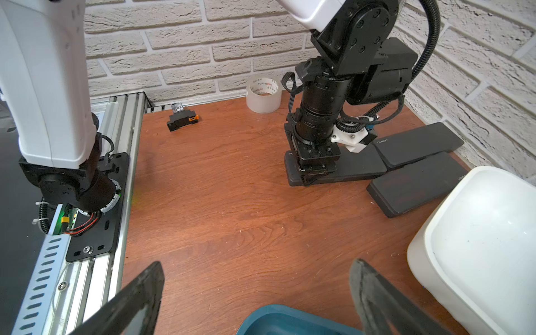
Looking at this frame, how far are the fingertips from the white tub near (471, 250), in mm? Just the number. 421
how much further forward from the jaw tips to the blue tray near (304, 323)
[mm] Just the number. 55
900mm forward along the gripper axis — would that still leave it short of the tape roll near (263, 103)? No.
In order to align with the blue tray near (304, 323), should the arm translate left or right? right
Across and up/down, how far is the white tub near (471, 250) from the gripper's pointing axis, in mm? 351 right / 170 down
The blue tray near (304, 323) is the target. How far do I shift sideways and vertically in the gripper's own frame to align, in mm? 52 right / 162 down
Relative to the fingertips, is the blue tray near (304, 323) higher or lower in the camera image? Lower.
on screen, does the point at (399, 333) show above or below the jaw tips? Below.
